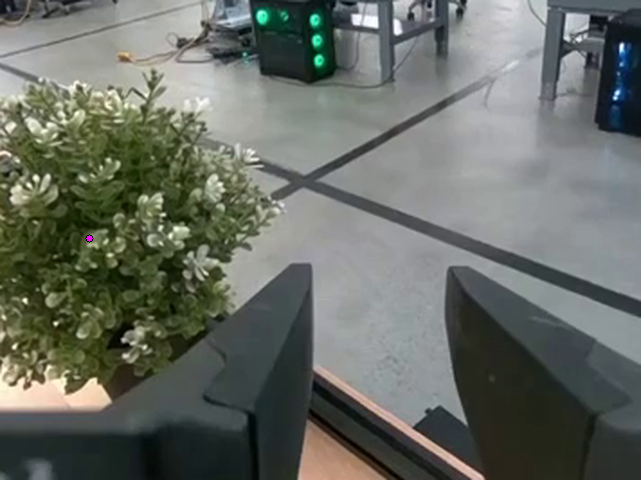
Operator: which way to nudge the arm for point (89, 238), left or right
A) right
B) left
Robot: B
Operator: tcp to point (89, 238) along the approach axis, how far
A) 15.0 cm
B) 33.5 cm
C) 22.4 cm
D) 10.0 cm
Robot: A
